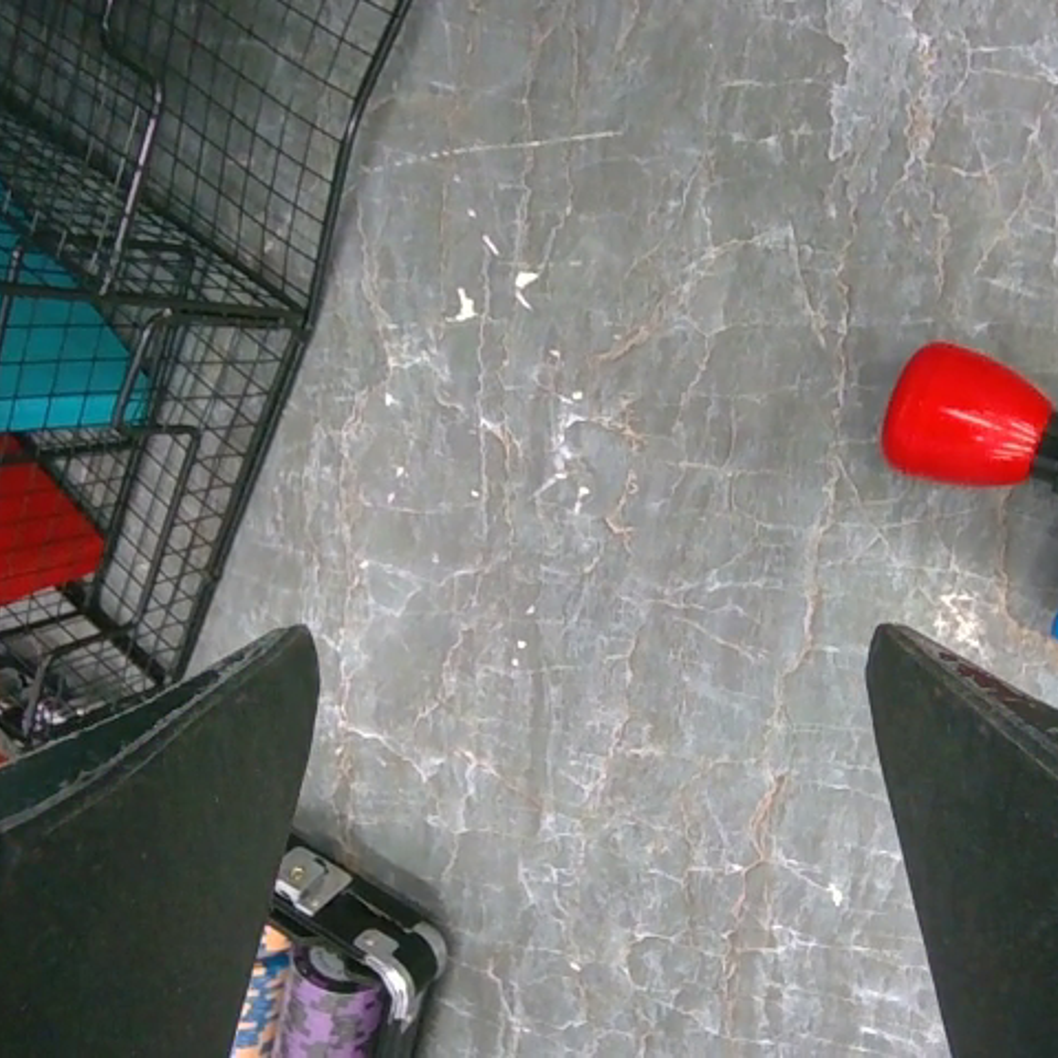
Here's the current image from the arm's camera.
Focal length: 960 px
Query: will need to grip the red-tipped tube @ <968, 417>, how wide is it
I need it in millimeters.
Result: 35 millimeters wide.
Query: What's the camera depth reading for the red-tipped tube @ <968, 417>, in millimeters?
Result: 233 millimeters from the camera.
